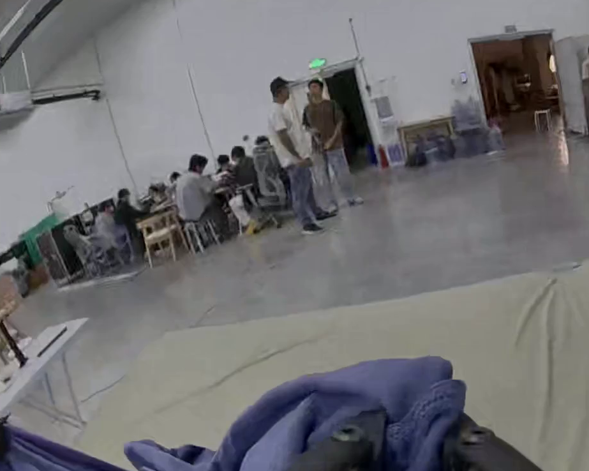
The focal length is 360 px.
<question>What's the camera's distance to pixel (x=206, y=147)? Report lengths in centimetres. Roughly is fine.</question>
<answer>Roughly 760 cm.</answer>
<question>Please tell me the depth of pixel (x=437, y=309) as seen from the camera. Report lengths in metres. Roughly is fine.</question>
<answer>Roughly 1.04 m.</answer>
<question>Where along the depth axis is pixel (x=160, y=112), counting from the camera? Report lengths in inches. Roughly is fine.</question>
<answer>Roughly 302 in.</answer>
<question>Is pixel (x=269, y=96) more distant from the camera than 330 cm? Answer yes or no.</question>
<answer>Yes.</answer>
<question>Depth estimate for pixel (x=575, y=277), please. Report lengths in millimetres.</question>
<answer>Roughly 862 mm.</answer>
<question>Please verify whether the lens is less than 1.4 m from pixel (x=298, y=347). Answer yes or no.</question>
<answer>Yes.</answer>
